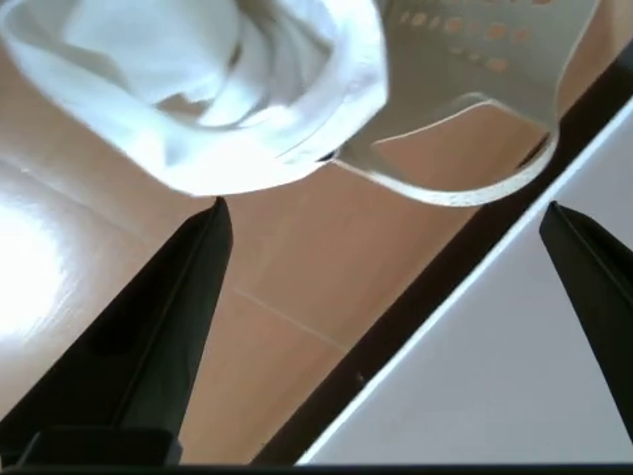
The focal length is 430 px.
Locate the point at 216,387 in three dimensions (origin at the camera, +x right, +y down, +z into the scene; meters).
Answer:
(-0.182, 0.278, 0.813)

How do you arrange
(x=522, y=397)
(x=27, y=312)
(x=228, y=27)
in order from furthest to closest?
(x=27, y=312)
(x=522, y=397)
(x=228, y=27)

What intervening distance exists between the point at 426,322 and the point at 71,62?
671 millimetres

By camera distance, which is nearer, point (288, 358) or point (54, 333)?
point (54, 333)

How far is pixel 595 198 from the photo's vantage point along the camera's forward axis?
2.137 ft

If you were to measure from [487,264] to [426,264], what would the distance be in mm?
115

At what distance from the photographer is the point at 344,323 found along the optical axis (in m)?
0.827

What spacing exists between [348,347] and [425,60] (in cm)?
58.3

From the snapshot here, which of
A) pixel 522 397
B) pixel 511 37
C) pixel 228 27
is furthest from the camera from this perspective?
pixel 522 397

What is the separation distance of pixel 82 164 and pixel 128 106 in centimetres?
34.4

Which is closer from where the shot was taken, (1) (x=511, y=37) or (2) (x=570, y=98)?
(1) (x=511, y=37)

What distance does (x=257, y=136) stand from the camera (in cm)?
27.4

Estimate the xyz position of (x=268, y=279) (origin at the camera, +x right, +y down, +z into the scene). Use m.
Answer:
(-0.079, 0.071, 0.744)

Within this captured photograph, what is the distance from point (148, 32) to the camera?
0.885 feet

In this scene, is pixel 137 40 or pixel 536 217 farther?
pixel 536 217

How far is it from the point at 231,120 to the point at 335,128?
6.9 cm

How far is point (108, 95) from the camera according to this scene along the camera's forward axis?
0.302 meters

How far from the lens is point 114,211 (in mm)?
634

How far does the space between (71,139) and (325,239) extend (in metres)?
0.387

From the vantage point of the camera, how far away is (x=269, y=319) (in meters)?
0.781

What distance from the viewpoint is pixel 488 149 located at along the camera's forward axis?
736mm

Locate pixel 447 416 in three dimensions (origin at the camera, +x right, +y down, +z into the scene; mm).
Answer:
(208, 283, 659)

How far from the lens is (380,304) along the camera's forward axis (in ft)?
2.714
